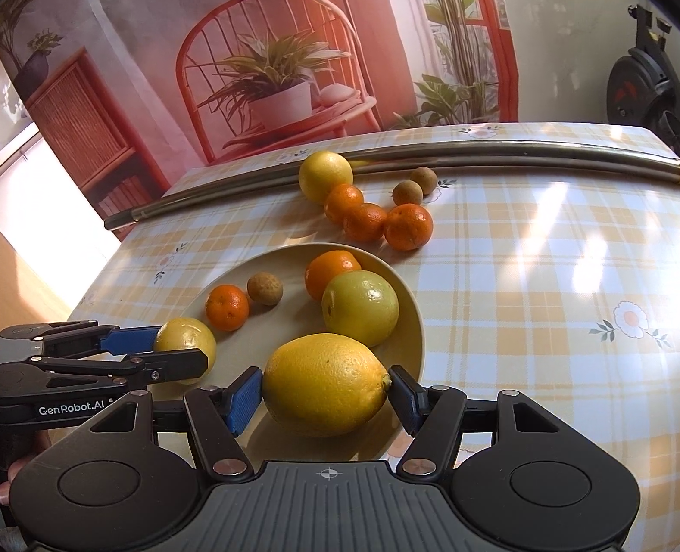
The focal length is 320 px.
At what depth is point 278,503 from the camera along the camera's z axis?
0.045 m

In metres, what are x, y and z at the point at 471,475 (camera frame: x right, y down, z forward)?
(0.027, 0.038, 0.051)

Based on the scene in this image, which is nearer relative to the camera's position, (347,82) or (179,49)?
(179,49)

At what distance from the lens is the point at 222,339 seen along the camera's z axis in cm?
24.2

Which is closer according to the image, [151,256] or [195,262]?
[195,262]

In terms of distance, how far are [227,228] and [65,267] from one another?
104.1cm

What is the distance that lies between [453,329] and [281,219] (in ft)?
0.741

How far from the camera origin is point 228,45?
51.6 cm

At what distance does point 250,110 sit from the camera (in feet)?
2.070

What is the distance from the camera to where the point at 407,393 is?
10.4 centimetres

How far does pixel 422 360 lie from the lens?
157mm

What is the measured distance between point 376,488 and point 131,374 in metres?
0.150

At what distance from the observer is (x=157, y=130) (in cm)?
57.7

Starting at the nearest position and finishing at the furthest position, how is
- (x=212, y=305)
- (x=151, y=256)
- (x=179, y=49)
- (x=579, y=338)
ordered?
(x=579, y=338) < (x=212, y=305) < (x=151, y=256) < (x=179, y=49)

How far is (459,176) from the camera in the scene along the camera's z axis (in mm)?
310

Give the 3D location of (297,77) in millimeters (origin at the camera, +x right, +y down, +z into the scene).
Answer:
(-89, -442, 610)

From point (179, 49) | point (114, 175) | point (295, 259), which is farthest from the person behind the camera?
point (114, 175)

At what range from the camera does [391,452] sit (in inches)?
5.27

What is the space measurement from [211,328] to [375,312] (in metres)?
0.147

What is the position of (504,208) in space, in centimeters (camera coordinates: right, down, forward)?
(14.8, -6.3, 25.8)

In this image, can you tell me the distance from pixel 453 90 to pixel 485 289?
766 millimetres

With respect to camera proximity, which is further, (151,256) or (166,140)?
(166,140)

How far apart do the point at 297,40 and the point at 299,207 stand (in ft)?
1.579
